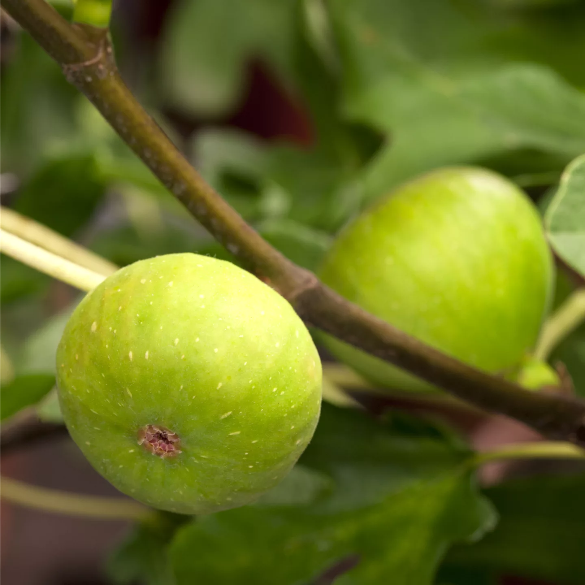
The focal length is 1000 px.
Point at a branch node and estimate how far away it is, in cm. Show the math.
Pixel: (92, 63)
Opposite edges: (70, 83), (110, 44)
Size in the image = √((110 − 70)² + (83 − 44)²) = 56 px
Actual size ≈ 1.0 cm
Distance = focal length × actual size ÷ size in the image = 1000 × 1.0 ÷ 56 = 17.9 cm
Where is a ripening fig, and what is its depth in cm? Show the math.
Pixel: (187, 382)
Opposite edges: (78, 308), (297, 457)
Size in the image = √((297 − 78)² + (457 − 308)²) = 265 px
Actual size ≈ 4.5 cm
Distance = focal length × actual size ÷ size in the image = 1000 × 4.5 ÷ 265 = 17.0 cm
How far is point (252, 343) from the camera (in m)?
0.17
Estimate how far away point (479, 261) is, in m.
0.23
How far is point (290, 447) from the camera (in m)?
0.17
